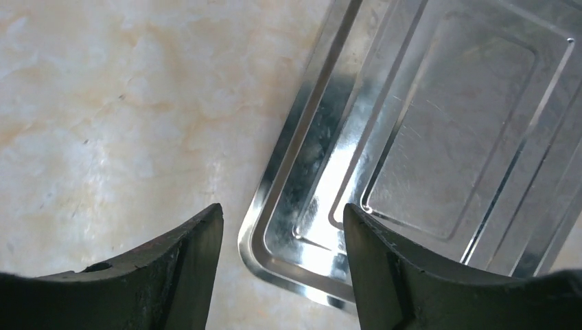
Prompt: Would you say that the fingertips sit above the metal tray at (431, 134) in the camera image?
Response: no

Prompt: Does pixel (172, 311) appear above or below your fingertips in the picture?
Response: below

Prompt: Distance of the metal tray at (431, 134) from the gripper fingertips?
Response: about 16.3 cm

